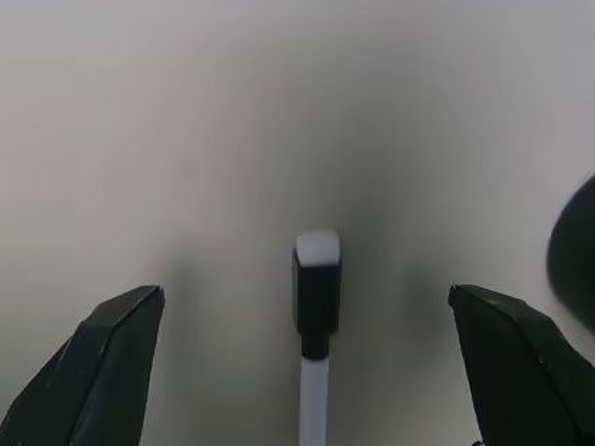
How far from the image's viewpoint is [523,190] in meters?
0.16

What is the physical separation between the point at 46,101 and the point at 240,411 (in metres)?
0.11

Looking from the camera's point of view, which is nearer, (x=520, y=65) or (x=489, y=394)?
(x=489, y=394)

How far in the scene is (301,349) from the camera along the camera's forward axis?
0.17 meters

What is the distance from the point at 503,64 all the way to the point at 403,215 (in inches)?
1.82

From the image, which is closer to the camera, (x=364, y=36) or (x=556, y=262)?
(x=364, y=36)

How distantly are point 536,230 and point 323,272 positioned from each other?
6.5cm

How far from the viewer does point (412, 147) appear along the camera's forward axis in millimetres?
153

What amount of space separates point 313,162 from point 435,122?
0.03 m

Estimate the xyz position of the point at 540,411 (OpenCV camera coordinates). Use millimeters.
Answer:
(38, 29, 88)

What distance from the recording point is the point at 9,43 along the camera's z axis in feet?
0.42

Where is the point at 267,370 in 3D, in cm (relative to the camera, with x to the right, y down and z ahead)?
(-1.0, 4.6, 17.3)

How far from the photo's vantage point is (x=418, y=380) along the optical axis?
18.3cm

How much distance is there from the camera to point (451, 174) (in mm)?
158

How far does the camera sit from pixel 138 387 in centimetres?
10.2

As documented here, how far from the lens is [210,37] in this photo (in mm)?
134

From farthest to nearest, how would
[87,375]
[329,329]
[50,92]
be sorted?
[329,329], [50,92], [87,375]

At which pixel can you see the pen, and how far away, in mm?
[313, 329], 161 mm
